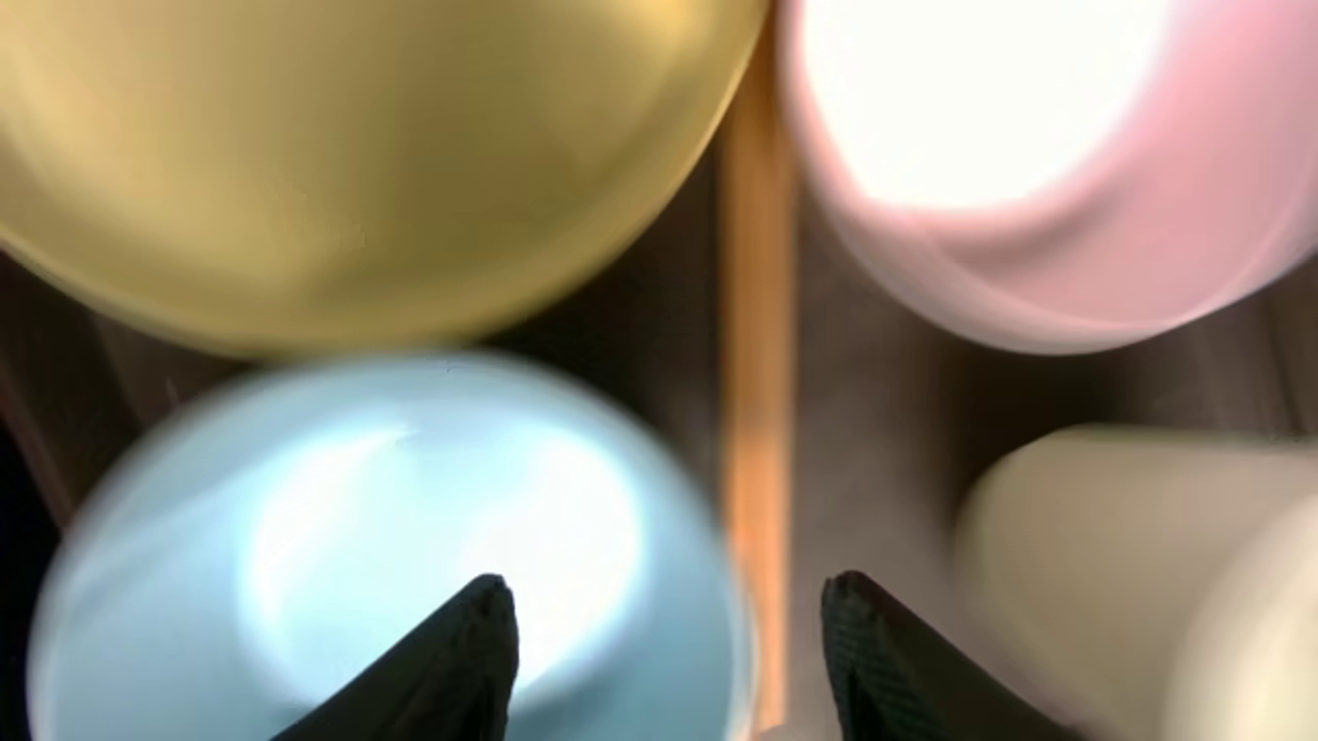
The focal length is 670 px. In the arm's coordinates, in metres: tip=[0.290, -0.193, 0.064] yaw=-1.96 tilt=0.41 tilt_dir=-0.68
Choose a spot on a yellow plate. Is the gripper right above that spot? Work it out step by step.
Yellow plate: at (318, 175)
Going straight down, the gripper lands at: (625, 493)
Offset right in the picture: about -0.069 m
Offset up in the picture: about 0.074 m
Picture right, in the arm's axes = (cos(yaw), sin(yaw)) = (cos(-1.96), sin(-1.96)) = (-0.379, -0.925)
Picture up, in the arm's axes = (-sin(yaw), cos(yaw)) = (0.925, -0.379)
Move = offset right * picture right + offset up * picture up = -0.069 * (-0.379, -0.925) + 0.074 * (0.925, -0.379) = (0.095, 0.036) m
Goal = tip + move = (0.290, -0.193) + (0.095, 0.036) = (0.385, -0.157) m
Distance to move = sqrt(0.095^2 + 0.036^2) = 0.102 m
Lined up (within 0.02 m)? 0.102 >= 0.02, so no
